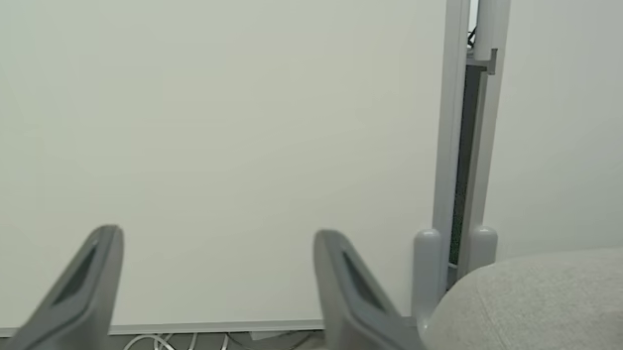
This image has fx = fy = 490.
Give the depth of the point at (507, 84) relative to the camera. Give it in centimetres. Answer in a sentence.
The depth of the point at (507, 84) is 72.4 centimeters.

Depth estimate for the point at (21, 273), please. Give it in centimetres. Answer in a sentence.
The point at (21, 273) lies at roughly 76.9 centimeters from the camera.

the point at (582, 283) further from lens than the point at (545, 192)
no

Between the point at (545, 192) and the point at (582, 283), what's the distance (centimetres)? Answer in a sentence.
The real-world distance between the point at (545, 192) and the point at (582, 283) is approximately 37.0 centimeters.

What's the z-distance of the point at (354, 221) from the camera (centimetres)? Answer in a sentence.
From the lens, the point at (354, 221) is about 77.8 centimeters away.

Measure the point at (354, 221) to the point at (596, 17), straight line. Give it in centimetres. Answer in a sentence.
From the point at (354, 221) to the point at (596, 17) it is 40.8 centimeters.

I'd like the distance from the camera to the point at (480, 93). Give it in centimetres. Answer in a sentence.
The depth of the point at (480, 93) is 72.7 centimeters.

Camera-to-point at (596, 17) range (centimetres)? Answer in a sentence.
The depth at the point at (596, 17) is 69.8 centimeters.

